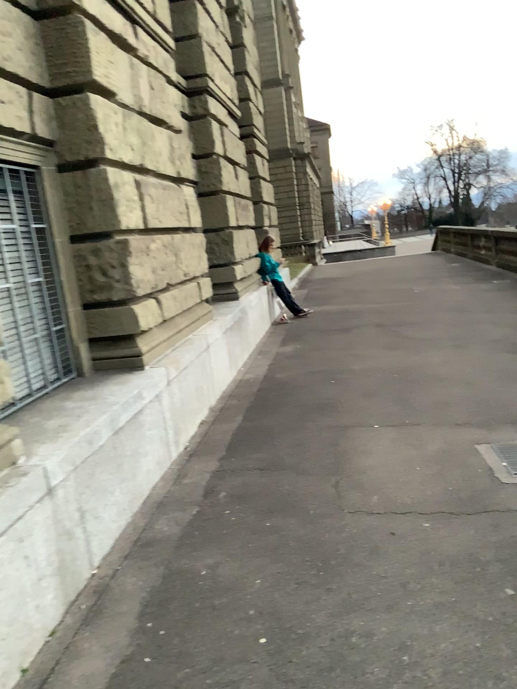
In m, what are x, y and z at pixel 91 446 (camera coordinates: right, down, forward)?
(-0.90, 0.60, 3.12)

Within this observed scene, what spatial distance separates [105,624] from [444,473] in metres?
2.27

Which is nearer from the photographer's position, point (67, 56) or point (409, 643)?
point (409, 643)

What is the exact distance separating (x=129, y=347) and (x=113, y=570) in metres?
1.87

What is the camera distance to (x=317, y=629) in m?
2.42

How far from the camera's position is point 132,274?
14.5ft

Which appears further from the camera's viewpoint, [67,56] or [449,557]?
[67,56]

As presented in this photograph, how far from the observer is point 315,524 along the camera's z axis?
3.27m

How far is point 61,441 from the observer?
290 cm

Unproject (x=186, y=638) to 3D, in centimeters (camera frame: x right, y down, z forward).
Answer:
(-30, 128, 244)

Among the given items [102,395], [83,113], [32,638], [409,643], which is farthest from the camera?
[83,113]

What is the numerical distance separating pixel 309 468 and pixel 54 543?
186 cm

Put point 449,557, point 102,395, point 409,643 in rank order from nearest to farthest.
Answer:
1. point 409,643
2. point 449,557
3. point 102,395

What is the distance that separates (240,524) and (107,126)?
2.98 m

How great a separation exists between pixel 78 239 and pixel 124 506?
1.92 m

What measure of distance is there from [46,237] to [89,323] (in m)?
0.69

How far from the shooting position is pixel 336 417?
16.1 ft

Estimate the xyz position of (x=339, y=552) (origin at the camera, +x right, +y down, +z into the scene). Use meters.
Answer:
(0.43, 1.12, 2.98)

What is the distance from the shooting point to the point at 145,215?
483 centimetres

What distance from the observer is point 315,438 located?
4.51 m

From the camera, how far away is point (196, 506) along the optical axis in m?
3.60

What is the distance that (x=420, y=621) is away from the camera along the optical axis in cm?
242
